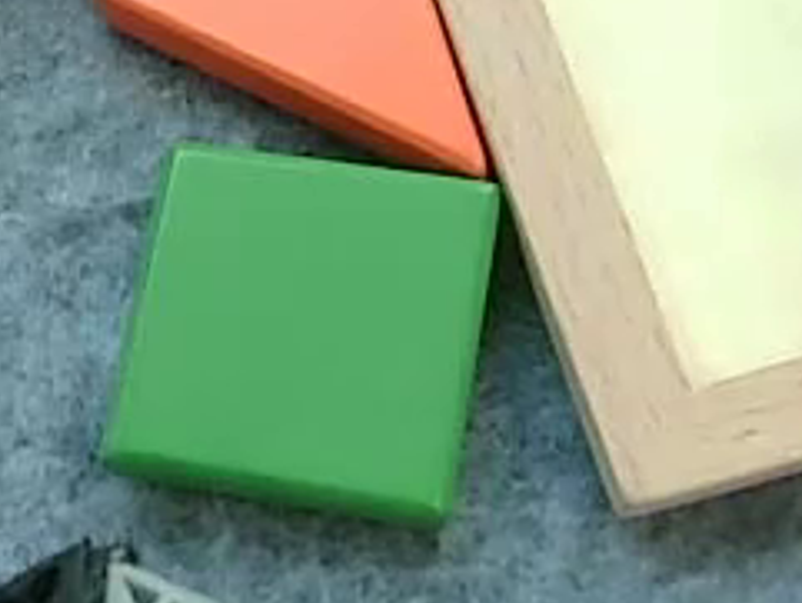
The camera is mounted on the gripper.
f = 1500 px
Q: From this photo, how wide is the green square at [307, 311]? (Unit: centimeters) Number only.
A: 3.4
